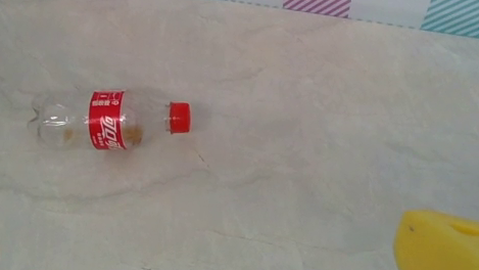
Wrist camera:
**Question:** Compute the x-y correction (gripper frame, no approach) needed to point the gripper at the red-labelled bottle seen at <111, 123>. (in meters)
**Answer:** It's 0.074 meters left and 0.129 meters down.

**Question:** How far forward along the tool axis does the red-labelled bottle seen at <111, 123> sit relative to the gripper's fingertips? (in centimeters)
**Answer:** 25.3 centimeters or so.

